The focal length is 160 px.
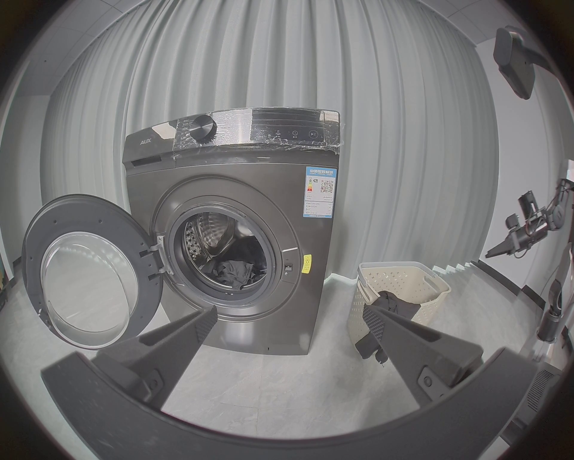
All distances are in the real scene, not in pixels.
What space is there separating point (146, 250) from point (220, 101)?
0.866 metres

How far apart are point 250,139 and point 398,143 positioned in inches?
37.47

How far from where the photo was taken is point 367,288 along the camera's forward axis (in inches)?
20.22

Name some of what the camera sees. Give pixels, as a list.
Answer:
- drum (198,234)

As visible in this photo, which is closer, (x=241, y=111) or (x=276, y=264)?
(x=241, y=111)

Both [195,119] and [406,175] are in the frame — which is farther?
[406,175]

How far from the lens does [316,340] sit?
632 mm

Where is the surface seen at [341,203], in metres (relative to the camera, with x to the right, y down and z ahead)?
(0.343, -0.161, 0.929)

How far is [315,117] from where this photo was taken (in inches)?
11.07

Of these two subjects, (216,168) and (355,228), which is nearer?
(216,168)

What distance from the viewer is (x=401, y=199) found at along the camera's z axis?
0.912m

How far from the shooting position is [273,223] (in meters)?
0.368

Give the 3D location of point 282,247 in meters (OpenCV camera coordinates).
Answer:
(-0.011, 0.045, 0.388)

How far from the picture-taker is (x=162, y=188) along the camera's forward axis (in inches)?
13.16

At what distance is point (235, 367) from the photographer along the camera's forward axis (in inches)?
19.07

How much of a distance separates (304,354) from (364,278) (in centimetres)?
40.5

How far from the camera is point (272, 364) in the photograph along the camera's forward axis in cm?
51.5

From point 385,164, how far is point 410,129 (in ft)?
1.061
